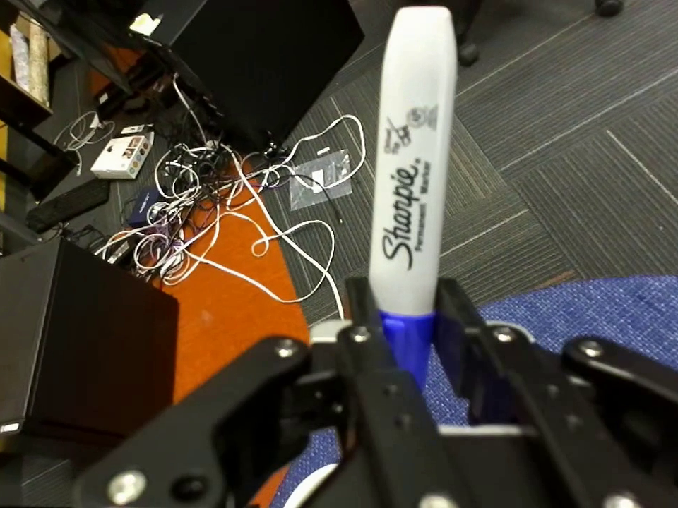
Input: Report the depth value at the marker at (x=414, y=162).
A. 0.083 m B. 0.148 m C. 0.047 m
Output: B.
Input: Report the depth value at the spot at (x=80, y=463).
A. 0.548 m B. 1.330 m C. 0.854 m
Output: B.
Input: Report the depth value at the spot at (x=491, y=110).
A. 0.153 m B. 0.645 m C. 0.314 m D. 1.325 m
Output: D.
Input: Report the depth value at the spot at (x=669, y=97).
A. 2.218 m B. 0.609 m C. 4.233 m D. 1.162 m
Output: D.
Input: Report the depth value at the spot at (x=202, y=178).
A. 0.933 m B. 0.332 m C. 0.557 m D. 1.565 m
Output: D.
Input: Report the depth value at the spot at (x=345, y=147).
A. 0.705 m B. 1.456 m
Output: B.
